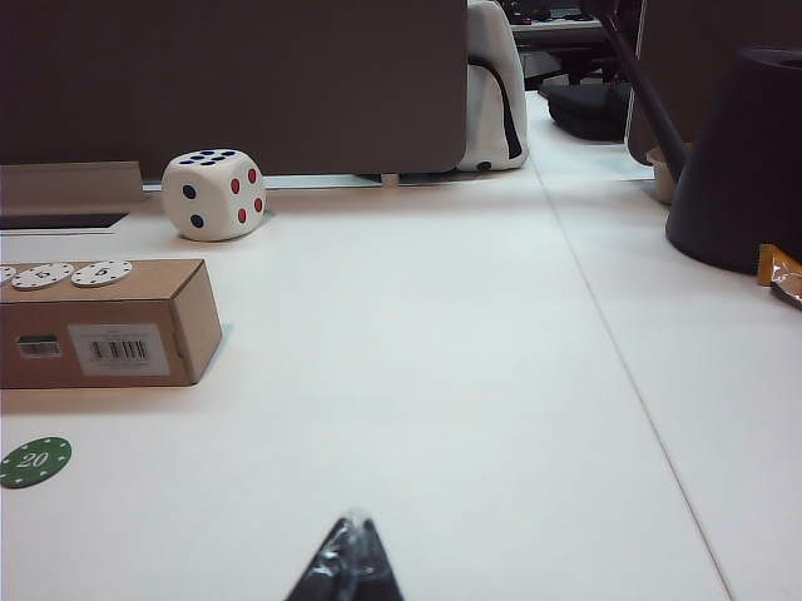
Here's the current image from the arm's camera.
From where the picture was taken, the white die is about 590 millimetres away.
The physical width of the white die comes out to 110 millimetres.
